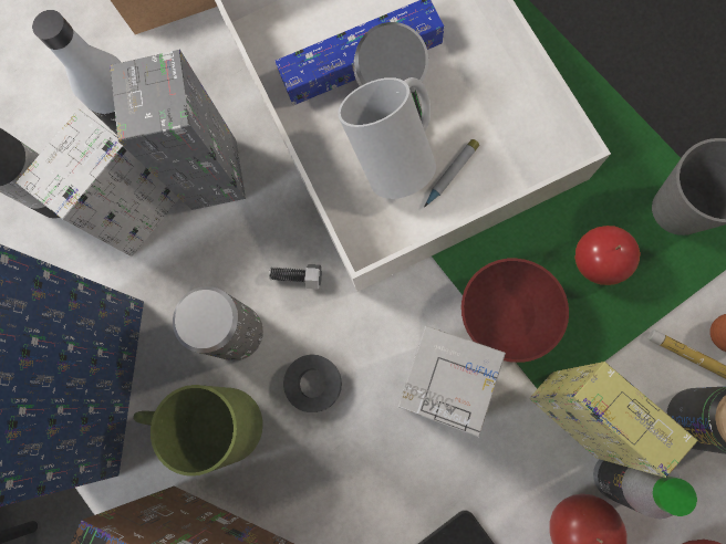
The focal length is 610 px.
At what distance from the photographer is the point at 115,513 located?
0.52m

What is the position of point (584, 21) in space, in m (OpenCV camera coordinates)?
(0.609, -0.689, 1.701)

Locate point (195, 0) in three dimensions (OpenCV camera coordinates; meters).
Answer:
(-0.216, -0.350, 0.777)

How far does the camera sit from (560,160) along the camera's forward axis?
0.72 metres

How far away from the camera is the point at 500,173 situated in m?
0.72

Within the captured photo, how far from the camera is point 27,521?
1503 mm

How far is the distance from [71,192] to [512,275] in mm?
470

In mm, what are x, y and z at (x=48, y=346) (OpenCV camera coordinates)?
(-279, 66, 528)

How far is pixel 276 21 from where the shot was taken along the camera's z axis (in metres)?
0.79

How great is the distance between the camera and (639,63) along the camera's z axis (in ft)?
5.46

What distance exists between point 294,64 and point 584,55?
121.9cm

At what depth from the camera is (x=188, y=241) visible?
2.411ft

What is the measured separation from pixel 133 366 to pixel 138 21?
0.44m

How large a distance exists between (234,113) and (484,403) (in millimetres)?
492

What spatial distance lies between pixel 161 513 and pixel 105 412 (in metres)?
0.14

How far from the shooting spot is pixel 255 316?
67.6 centimetres

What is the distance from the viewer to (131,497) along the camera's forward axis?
0.68m
